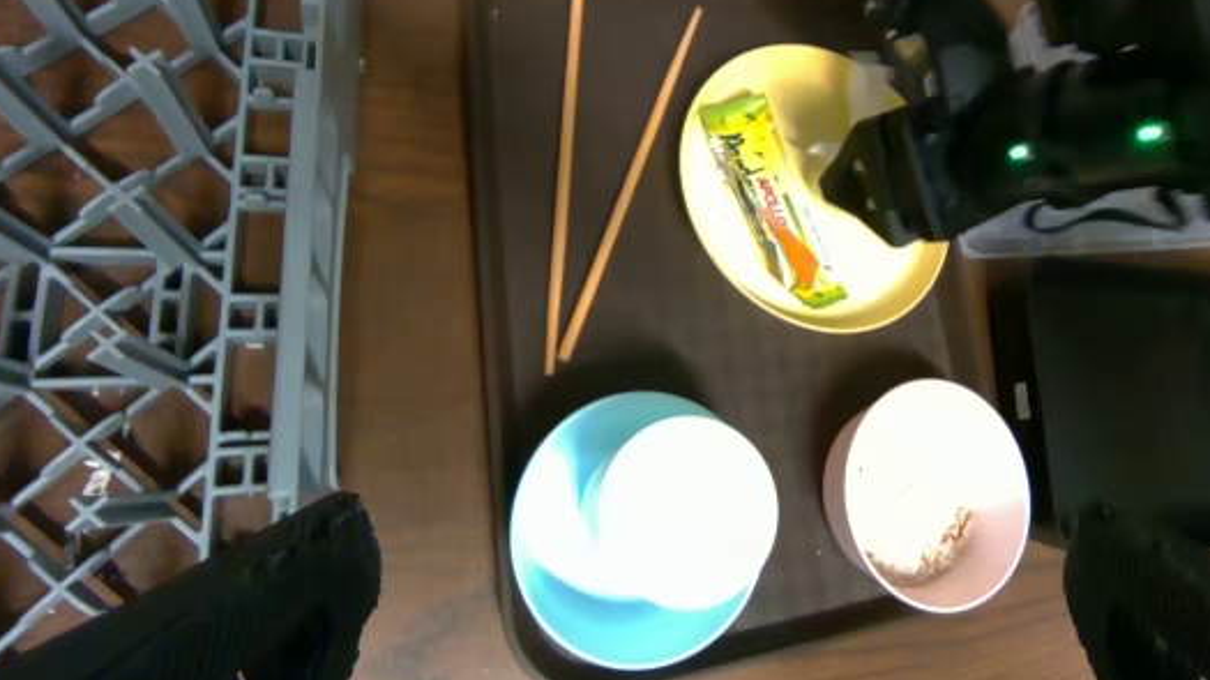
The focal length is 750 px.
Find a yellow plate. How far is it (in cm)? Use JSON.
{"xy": [826, 91], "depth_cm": 49.4}
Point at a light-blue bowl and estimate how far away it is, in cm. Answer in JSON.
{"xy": [614, 630], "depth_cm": 34.5}
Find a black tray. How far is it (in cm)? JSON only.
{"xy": [681, 340], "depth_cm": 41.9}
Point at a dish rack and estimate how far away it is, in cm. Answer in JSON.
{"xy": [123, 356], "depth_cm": 26.8}
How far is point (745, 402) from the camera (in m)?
0.424
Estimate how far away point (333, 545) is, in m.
0.094
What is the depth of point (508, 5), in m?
0.435
